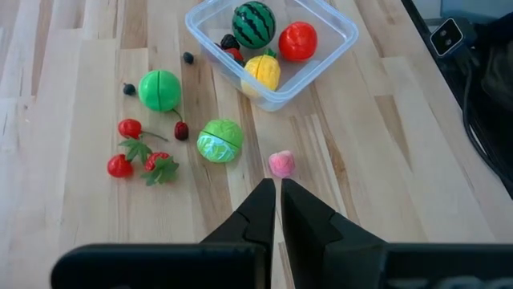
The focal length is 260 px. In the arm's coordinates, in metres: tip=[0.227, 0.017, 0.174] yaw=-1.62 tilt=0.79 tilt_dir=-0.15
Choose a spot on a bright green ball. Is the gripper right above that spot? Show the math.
Bright green ball: at (159, 90)
Going straight down, the gripper lands at: (252, 240)
Gap right in the picture ~ -0.111 m
Gap up in the picture ~ 0.157 m
Picture right, in the arm's axes = (cos(yaw), sin(yaw)) = (cos(-1.62), sin(-1.62)) = (-0.049, -0.999)
Picture up, in the arm's axes = (-sin(yaw), cos(yaw)) = (0.999, -0.049)
Move = gap right * picture right + gap up * picture up = -0.111 * (-0.049, -0.999) + 0.157 * (0.999, -0.049) = (0.162, 0.103) m
New position = tip + move = (0.227, 0.017) + (0.162, 0.103) = (0.389, 0.120) m
Length of the move = sqrt(0.162**2 + 0.103**2) = 0.192 m
Lined up (within 0.02 m)? 0.192 >= 0.02, so no
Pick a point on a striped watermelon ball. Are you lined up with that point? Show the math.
Striped watermelon ball: at (254, 25)
Going straight down, the gripper lands at: (252, 240)
Gap right in the picture ~ -0.003 m
Gap up in the picture ~ 0.259 m
Picture right, in the arm's axes = (cos(yaw), sin(yaw)) = (cos(-1.62), sin(-1.62)) = (-0.049, -0.999)
Picture up, in the arm's axes = (-sin(yaw), cos(yaw)) = (0.999, -0.049)
Move = gap right * picture right + gap up * picture up = -0.003 * (-0.049, -0.999) + 0.259 * (0.999, -0.049) = (0.259, -0.010) m
New position = tip + move = (0.227, 0.017) + (0.259, -0.010) = (0.486, 0.007) m
Length of the move = sqrt(0.259**2 + (-0.010)**2) = 0.259 m
Lined up (within 0.02 m)? 0.259 >= 0.02, so no
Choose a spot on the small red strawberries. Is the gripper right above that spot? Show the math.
Small red strawberries: at (137, 156)
Going straight down, the gripper lands at: (252, 240)
Gap right in the picture ~ -0.136 m
Gap up in the picture ~ 0.090 m
Picture right, in the arm's axes = (cos(yaw), sin(yaw)) = (cos(-1.62), sin(-1.62)) = (-0.049, -0.999)
Picture up, in the arm's axes = (-sin(yaw), cos(yaw)) = (0.999, -0.049)
Move = gap right * picture right + gap up * picture up = -0.136 * (-0.049, -0.999) + 0.090 * (0.999, -0.049) = (0.097, 0.131) m
New position = tip + move = (0.227, 0.017) + (0.097, 0.131) = (0.324, 0.148) m
Length of the move = sqrt(0.097**2 + 0.131**2) = 0.163 m
Lined up (within 0.02 m)? 0.163 >= 0.02, so no
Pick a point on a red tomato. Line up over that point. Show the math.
Red tomato: at (296, 40)
Going straight down, the gripper lands at: (252, 240)
Gap right in the picture ~ 0.056 m
Gap up in the picture ~ 0.248 m
Picture right, in the arm's axes = (cos(yaw), sin(yaw)) = (cos(-1.62), sin(-1.62)) = (-0.049, -0.999)
Picture up, in the arm's axes = (-sin(yaw), cos(yaw)) = (0.999, -0.049)
Move = gap right * picture right + gap up * picture up = 0.056 * (-0.049, -0.999) + 0.248 * (0.999, -0.049) = (0.245, -0.068) m
New position = tip + move = (0.227, 0.017) + (0.245, -0.068) = (0.472, -0.051) m
Length of the move = sqrt(0.245**2 + (-0.068)**2) = 0.254 m
Lined up already (within 0.02 m)? 0.254 >= 0.02, so no
